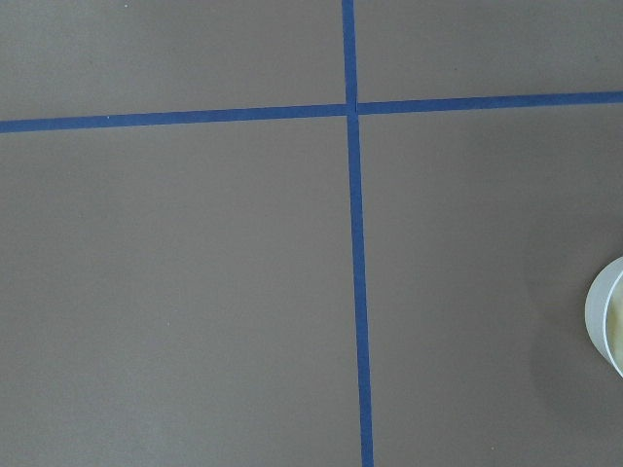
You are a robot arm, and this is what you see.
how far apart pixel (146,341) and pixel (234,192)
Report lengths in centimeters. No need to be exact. 14 cm
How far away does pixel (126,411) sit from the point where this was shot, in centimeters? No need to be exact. 38 cm
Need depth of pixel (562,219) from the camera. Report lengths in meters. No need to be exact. 0.37 m
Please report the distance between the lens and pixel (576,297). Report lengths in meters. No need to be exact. 0.37 m
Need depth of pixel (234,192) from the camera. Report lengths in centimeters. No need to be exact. 37 cm
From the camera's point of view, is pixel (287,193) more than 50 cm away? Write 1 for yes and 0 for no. 0
